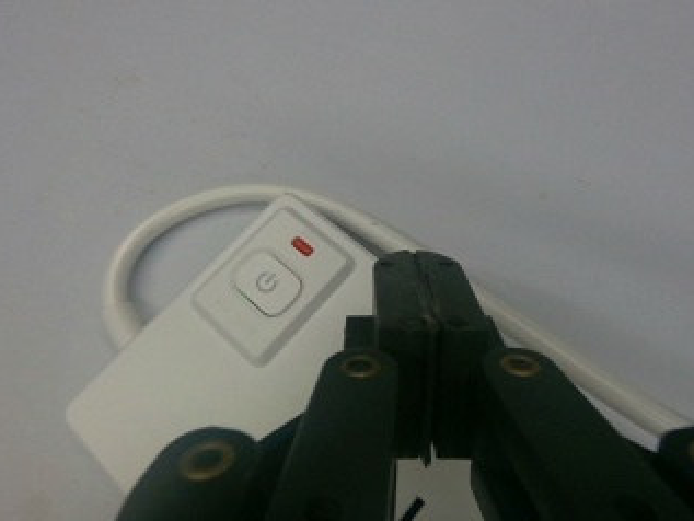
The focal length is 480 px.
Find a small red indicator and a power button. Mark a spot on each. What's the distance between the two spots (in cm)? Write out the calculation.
Small red indicator: at (298, 244), depth ≈ 13.2 cm
Power button: at (268, 281), depth ≈ 12.8 cm
Offset in the image plane ≈ 1.3 cm
Depth offset = 13.2 - 12.8 = 0.4 cm
Total distance = √(offset in the image plane² + depth offset²) = √(1.3² + 0.4²) = 1.4 cm
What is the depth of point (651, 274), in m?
0.149
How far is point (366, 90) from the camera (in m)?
0.182
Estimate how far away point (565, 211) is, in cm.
15.9
